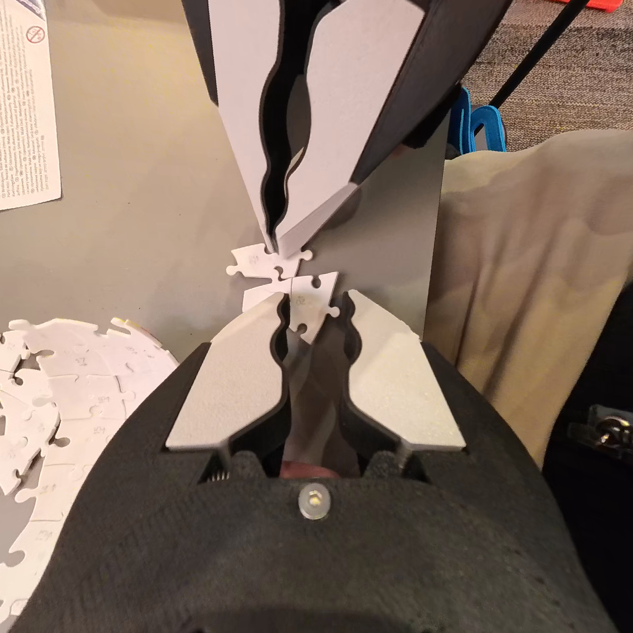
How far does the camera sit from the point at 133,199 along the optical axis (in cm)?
15.9

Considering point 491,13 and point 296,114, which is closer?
point 491,13

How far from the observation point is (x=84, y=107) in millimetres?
165

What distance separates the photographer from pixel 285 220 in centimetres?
11.3

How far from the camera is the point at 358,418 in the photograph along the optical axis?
6.8 cm

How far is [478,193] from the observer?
173mm

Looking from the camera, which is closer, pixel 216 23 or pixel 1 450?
pixel 216 23

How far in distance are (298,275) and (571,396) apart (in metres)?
0.148

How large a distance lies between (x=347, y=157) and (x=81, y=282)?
0.170 meters

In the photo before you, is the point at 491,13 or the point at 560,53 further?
the point at 560,53

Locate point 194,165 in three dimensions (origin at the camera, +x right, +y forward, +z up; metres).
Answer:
(-0.072, 0.157, 0.090)

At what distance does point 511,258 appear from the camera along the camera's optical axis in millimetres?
156

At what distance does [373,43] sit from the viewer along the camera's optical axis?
0.213 ft

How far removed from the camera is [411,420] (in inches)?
2.65

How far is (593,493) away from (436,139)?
0.180m

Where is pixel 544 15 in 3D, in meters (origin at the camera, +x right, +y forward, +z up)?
(0.719, 0.838, 0.950)

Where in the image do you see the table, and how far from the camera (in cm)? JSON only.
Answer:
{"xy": [137, 205], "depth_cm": 15.9}

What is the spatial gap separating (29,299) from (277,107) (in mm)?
184

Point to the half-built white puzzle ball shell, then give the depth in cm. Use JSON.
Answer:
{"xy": [68, 376], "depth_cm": 13.0}
